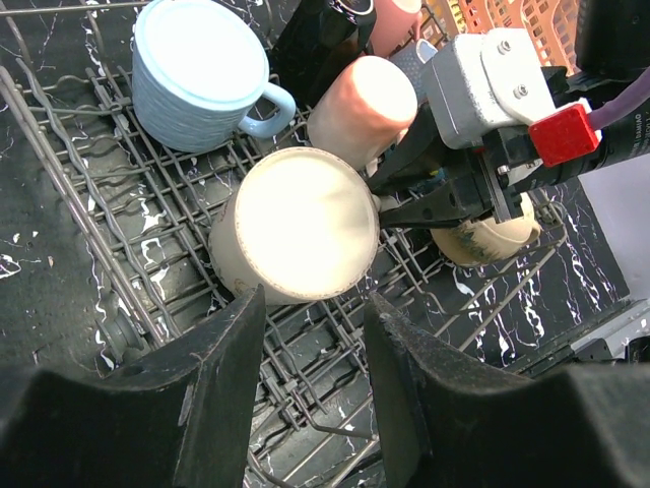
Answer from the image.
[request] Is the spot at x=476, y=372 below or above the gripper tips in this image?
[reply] Below
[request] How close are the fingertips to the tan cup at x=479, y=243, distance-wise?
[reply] About 32.7 cm
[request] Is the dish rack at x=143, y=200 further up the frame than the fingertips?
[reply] Yes
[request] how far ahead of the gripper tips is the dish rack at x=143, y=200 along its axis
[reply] About 16.6 cm
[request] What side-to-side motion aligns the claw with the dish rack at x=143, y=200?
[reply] Left: 14.8 cm
